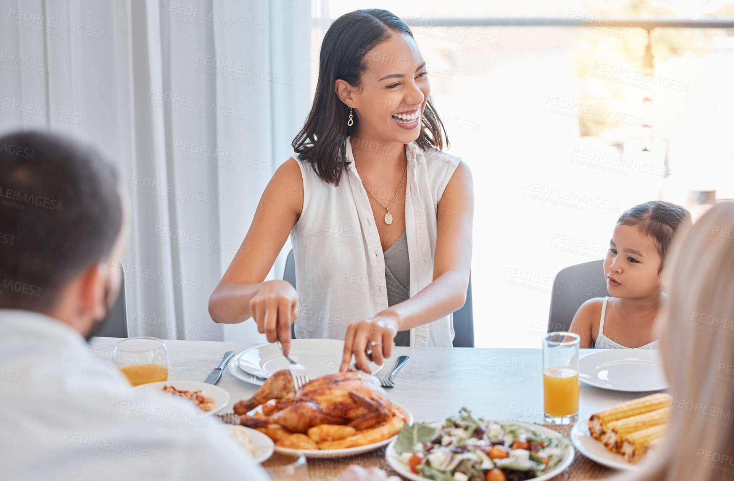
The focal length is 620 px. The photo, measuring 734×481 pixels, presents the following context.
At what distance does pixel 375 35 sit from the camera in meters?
1.85

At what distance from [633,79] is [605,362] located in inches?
78.7

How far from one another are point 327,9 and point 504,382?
2.05 metres

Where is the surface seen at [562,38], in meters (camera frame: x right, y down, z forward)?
(0.91, -0.95, 2.91)

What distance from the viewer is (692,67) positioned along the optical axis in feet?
9.52

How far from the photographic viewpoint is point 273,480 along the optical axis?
816mm

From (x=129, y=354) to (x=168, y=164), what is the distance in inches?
70.9

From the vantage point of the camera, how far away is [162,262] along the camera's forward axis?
2.89 meters

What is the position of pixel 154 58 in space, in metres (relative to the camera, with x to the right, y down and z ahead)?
(-0.96, -0.82, 2.79)

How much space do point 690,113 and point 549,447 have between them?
2.51 meters

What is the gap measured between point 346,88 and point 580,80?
1.46m

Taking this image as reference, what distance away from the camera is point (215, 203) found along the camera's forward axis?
288 centimetres

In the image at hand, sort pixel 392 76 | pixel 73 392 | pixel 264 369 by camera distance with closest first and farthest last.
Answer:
pixel 73 392 < pixel 264 369 < pixel 392 76

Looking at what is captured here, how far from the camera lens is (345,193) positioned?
2.02 m

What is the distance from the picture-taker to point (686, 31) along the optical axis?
2.89 metres

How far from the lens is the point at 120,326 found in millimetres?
1986

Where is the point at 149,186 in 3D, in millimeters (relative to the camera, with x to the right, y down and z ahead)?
(-1005, -249, 2871)

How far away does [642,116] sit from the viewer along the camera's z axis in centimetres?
294

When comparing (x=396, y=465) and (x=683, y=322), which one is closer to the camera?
(x=683, y=322)

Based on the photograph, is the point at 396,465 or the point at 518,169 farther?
the point at 518,169

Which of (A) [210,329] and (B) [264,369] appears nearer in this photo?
(B) [264,369]

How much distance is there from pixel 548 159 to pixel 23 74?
2.48m

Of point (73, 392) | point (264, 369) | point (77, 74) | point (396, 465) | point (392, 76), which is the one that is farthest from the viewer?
point (77, 74)
